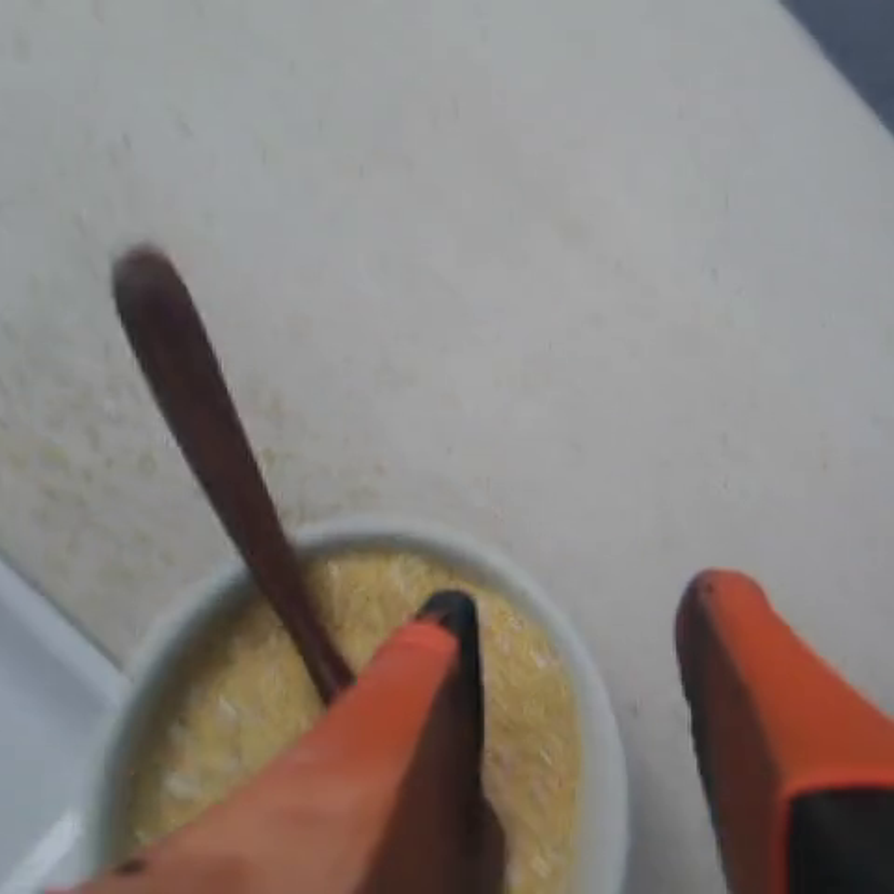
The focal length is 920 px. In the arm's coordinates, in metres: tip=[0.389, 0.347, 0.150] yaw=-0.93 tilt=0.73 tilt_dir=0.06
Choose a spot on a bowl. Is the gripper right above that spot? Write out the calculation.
Bowl: at (604, 814)
Where the gripper would land: (358, 644)
Error right in the picture: about 0.066 m
Error up in the picture: about -0.042 m
Picture right, in the arm's axes = (cos(yaw), sin(yaw)) = (cos(-0.93), sin(-0.93)) = (0.598, -0.802)
Picture up, in the arm's axes = (-sin(yaw), cos(yaw)) = (0.802, 0.598)
Move = error right * picture right + error up * picture up = 0.066 * (0.598, -0.802) + (-0.042) * (0.802, 0.598) = (0.006, -0.078) m
New position = tip + move = (0.389, 0.347) + (0.006, -0.078) = (0.395, 0.269) m
Distance to move = sqrt(0.006^2 + (-0.078)^2) = 0.078 m
Lined up (within 0.02 m)? 0.078 >= 0.02, so no
